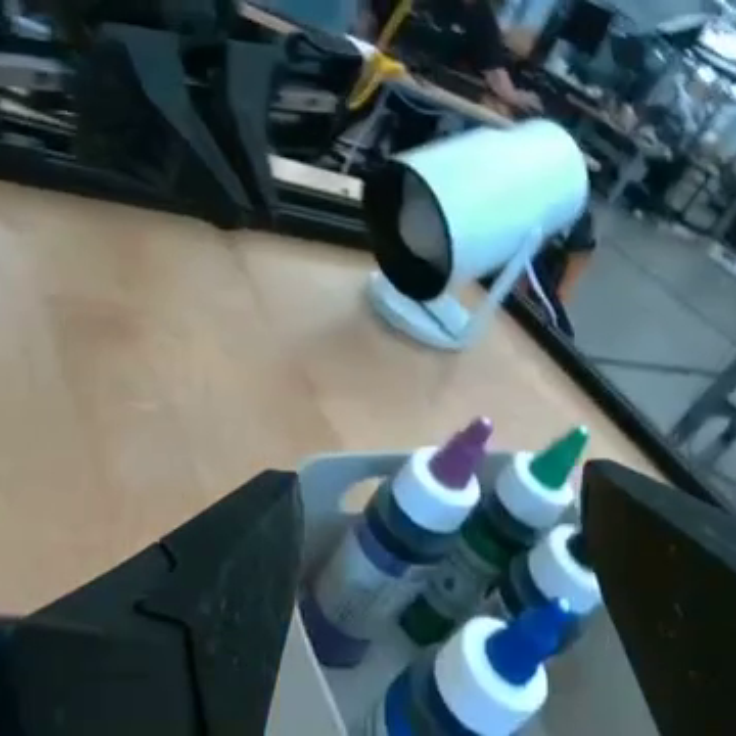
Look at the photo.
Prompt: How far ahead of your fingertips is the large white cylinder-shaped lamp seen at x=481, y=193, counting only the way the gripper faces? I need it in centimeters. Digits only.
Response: 38.5

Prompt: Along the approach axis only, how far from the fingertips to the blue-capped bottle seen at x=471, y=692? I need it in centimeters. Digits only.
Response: 3.5

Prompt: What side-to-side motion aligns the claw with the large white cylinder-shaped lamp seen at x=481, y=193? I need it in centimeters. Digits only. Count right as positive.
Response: 5.9

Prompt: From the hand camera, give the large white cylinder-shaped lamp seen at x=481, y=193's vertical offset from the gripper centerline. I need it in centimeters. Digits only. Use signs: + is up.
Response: 0.9

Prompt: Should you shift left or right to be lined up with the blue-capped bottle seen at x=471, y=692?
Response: right

